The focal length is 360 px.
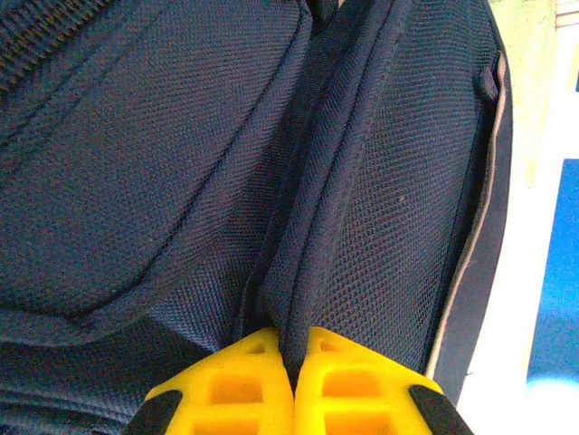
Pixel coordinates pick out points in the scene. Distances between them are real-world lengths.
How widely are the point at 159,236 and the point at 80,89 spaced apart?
37mm

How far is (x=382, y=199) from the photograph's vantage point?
0.106m

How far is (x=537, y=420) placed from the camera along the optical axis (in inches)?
23.77

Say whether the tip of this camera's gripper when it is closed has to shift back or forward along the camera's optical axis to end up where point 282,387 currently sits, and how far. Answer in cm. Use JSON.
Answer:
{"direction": "back", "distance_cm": 3.0}

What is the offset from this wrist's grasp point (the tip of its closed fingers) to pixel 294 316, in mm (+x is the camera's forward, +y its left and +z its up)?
(-16, 1, 13)

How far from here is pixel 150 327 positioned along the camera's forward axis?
0.088 m

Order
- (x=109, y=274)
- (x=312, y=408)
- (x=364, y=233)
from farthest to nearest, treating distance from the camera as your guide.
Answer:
(x=364, y=233) → (x=109, y=274) → (x=312, y=408)

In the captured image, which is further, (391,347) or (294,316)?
(391,347)

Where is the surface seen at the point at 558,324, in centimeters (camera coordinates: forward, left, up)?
(59.3, -45.3, -18.2)

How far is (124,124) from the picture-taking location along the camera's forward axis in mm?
84

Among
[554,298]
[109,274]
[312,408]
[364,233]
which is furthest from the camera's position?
[554,298]

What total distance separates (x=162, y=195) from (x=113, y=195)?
11 millimetres

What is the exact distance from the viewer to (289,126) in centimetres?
10.8

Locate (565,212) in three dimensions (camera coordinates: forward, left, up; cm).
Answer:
(59.5, -46.7, 0.8)

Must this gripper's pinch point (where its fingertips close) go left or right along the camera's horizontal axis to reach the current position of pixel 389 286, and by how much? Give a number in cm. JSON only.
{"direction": "right", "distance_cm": 2.9}

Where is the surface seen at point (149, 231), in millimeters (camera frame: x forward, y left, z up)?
(84, 33, -3)

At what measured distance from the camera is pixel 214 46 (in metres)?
0.096

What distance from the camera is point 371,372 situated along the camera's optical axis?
0.070 metres

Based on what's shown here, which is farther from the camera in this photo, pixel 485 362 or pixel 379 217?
pixel 485 362

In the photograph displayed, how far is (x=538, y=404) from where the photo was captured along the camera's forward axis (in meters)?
0.604

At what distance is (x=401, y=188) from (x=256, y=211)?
0.147 ft

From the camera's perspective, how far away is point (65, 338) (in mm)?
72

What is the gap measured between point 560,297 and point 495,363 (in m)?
0.164

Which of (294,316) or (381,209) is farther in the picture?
(381,209)

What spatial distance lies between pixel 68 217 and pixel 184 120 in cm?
3.6

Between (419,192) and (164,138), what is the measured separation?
0.078 meters

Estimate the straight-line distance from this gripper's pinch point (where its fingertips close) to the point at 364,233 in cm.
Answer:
3.7
